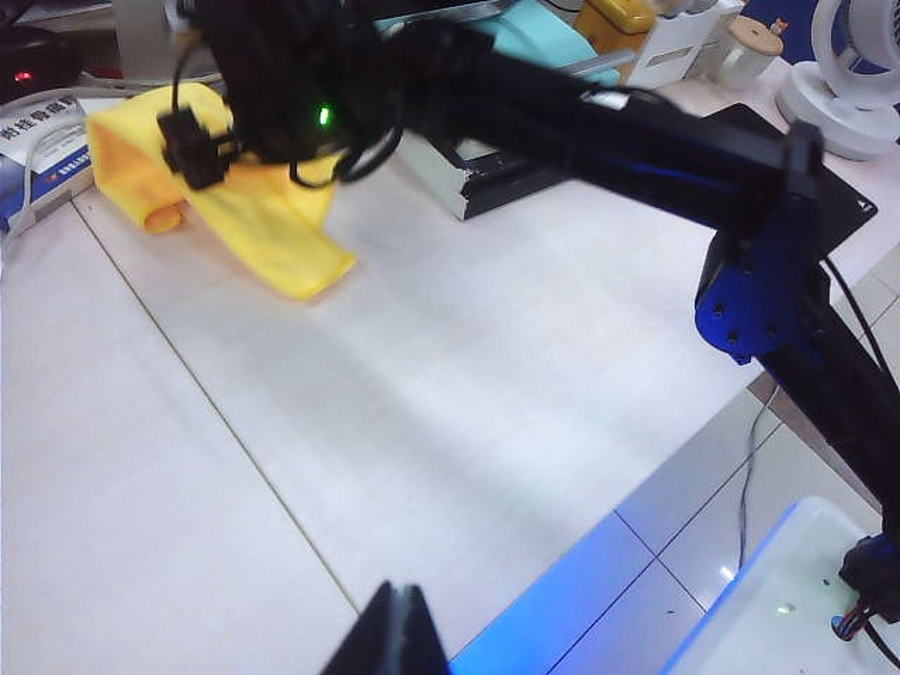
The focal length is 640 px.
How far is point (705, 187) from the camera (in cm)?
35.2
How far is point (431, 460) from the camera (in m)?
0.52
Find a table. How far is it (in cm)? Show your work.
Location: (463, 408)
Edges: (12, 422), (713, 415)
Span in the image = sqrt((713 - 12)^2 + (422 - 415)^2) = 701 px
Actual span ≈ 58.8 cm
Depth = focal length * actual span / span in the image = 640 * 58.8 / 701 = 53.7 cm
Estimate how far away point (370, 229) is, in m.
0.65
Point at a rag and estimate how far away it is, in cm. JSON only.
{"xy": [255, 210], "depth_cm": 56.7}
